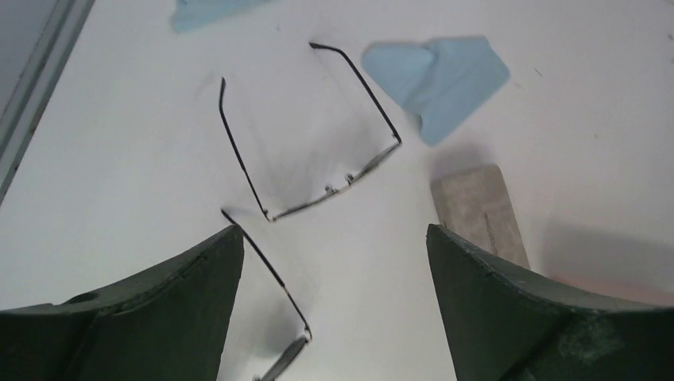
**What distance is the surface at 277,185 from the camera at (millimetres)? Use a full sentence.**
The camera's distance to the surface at 277,185 comes out to 342 millimeters.

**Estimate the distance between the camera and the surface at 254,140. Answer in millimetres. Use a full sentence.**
From the lens, the surface at 254,140 is about 343 millimeters away.

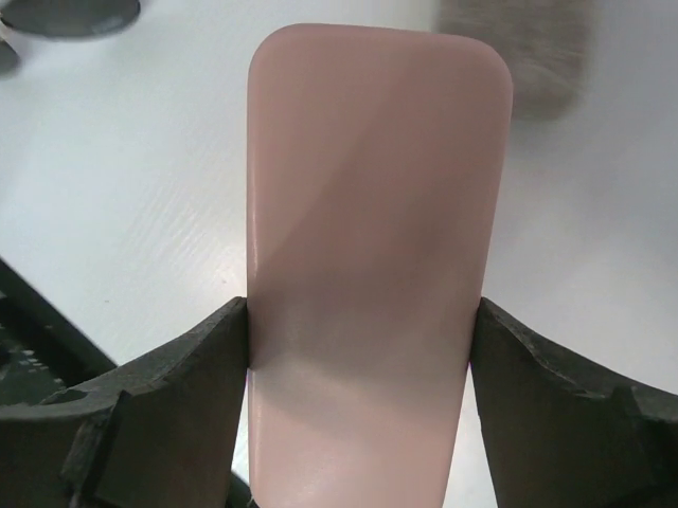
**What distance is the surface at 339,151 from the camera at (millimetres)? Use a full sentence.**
The camera's distance to the surface at 339,151 comes out to 111 millimeters.

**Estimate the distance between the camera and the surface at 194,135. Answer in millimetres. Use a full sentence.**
From the lens, the surface at 194,135 is about 271 millimeters away.

